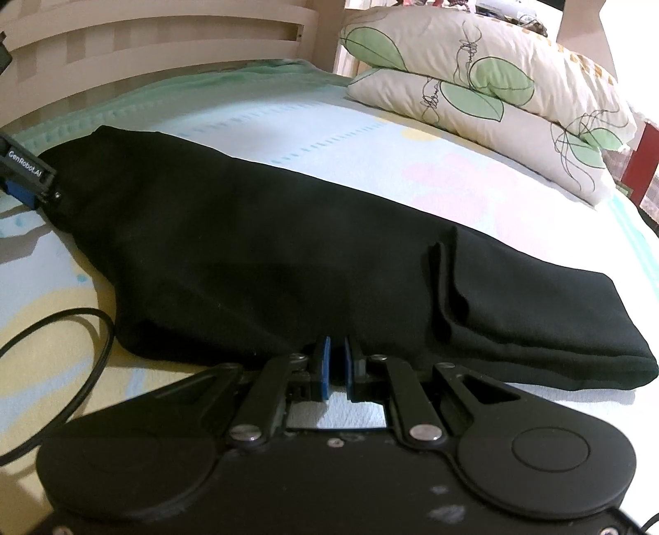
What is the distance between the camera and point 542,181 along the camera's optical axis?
0.466m

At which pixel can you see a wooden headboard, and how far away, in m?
[144,45], 0.450 m

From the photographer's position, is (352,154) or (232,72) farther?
(232,72)

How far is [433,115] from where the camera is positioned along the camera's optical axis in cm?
54.4

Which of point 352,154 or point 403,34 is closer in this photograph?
point 352,154

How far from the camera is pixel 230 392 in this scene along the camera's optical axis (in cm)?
7.4

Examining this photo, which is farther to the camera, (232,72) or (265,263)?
(232,72)

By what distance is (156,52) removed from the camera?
475 mm

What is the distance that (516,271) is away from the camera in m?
0.206

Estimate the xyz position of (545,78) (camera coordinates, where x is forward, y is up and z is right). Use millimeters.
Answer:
(386, 369, 393)

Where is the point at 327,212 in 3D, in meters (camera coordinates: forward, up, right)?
(0.233, 0.048, -0.008)

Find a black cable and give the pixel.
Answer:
(106, 347)

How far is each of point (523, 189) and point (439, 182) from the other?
0.581 ft

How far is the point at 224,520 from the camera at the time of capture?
33 millimetres

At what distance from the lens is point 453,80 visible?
0.496 metres

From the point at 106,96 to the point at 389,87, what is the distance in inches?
25.14

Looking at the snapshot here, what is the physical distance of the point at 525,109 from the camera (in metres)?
0.466

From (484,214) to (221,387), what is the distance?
0.313 metres

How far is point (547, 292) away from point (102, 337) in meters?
0.296
